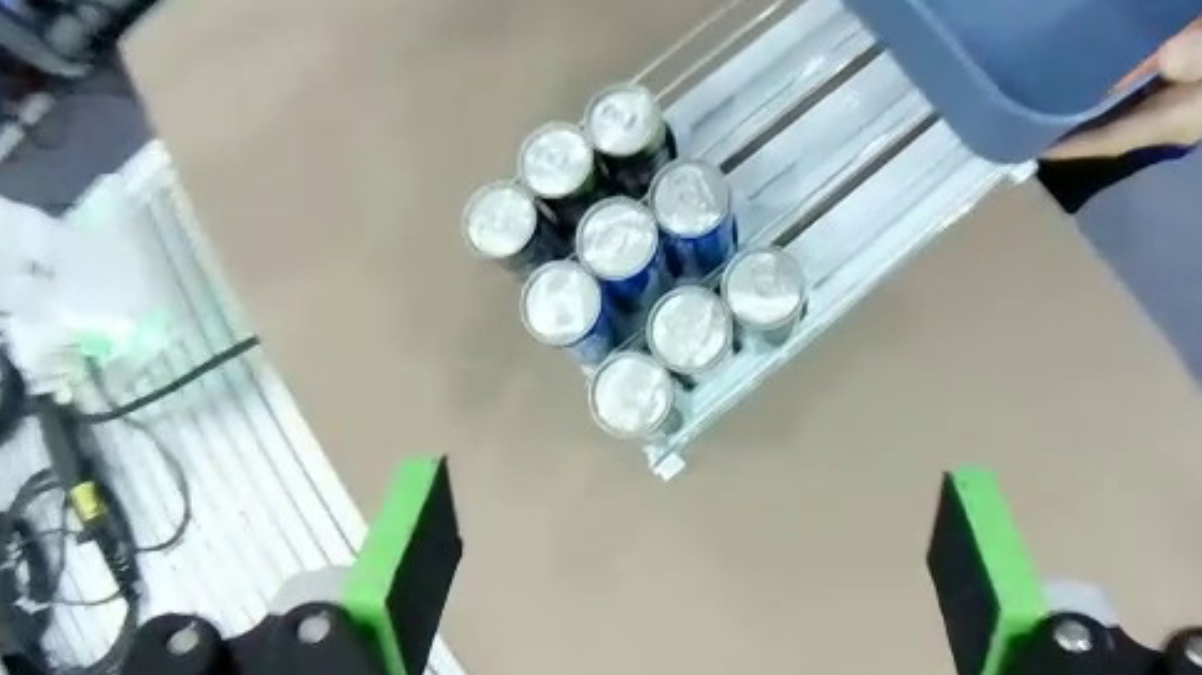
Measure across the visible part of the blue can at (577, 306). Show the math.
Physical span ~ 4.8 cm
Edges: (543, 341), (598, 286)
Apparent span = sqrt((598 - 543)**2 + (341 - 286)**2) = 78 px
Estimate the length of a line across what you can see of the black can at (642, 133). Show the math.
Physical span ~ 5.0 cm
Edges: (600, 155), (667, 122)
Apparent span = sqrt((667 - 600)**2 + (155 - 122)**2) = 75 px
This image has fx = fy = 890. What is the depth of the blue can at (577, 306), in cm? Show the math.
Depth = focal length * physical span / apparent span = 890 * 4.8 / 78 = 54.8 cm
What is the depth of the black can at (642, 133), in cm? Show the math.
Depth = focal length * physical span / apparent span = 890 * 5.0 / 75 = 59.3 cm
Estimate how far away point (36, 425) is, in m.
0.864
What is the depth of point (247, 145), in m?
0.768
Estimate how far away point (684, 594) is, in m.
0.636
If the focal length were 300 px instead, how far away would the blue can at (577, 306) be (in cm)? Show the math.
Depth = focal length * physical span / apparent span = 300 * 4.8 / 78 = 18.5 cm
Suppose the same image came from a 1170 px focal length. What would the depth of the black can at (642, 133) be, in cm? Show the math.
Depth = focal length * physical span / apparent span = 1170 * 5.0 / 75 = 78.0 cm
